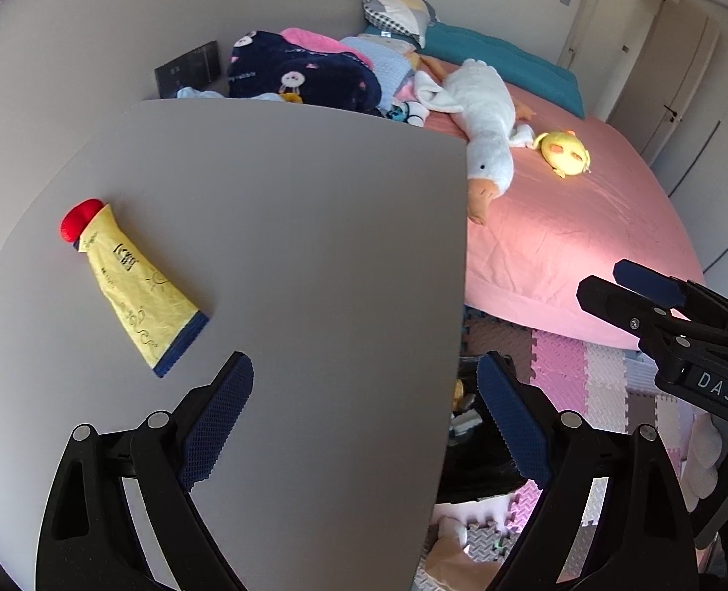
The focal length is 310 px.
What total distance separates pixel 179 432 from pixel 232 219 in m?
0.172

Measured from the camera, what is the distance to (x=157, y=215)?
19.9 cm

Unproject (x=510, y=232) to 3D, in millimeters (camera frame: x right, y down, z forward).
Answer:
(376, -159, 713)

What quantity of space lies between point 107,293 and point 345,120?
0.278 meters

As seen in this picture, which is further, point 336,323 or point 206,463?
point 336,323

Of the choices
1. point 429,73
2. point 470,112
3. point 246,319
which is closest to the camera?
point 246,319

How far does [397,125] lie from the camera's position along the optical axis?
296mm

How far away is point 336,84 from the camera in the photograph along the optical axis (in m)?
0.416

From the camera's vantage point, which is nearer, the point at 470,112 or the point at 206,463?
the point at 206,463

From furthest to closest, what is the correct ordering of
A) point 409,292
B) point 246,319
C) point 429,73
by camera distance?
point 429,73 > point 409,292 > point 246,319

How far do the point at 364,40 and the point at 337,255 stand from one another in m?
1.008

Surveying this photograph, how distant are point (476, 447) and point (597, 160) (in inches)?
50.25

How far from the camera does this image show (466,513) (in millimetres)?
711

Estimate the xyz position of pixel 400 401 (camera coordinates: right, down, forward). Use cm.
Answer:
(2.0, 5.7, 15.7)

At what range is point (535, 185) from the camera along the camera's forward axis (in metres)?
0.747

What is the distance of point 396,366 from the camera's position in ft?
0.547

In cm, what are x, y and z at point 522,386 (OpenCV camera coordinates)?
(5.0, 3.0, 8.6)

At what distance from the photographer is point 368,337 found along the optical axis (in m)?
0.173

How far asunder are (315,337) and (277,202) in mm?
111

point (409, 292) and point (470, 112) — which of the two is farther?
point (470, 112)

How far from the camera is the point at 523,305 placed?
910mm

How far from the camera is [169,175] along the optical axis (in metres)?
0.223

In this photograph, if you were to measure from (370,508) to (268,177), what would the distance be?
242 millimetres
